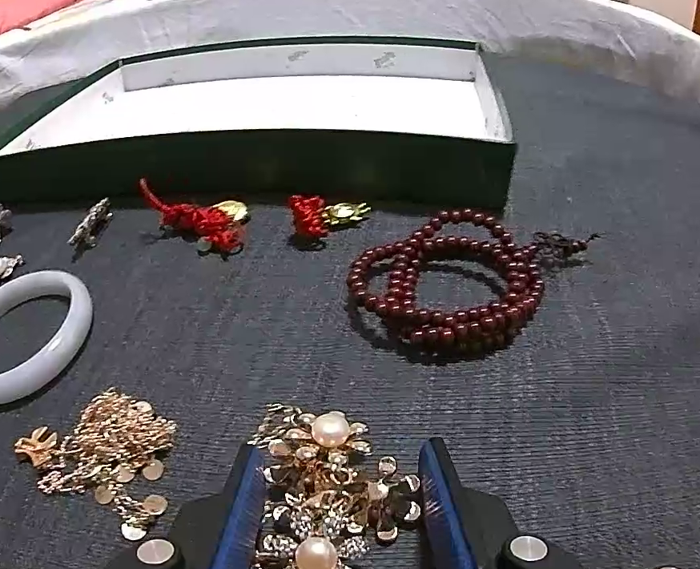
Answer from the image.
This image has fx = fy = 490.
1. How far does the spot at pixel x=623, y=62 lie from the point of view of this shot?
~526 millimeters
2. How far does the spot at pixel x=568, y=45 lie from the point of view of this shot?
~532 millimeters
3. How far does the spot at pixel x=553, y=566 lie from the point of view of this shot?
~66 millimeters
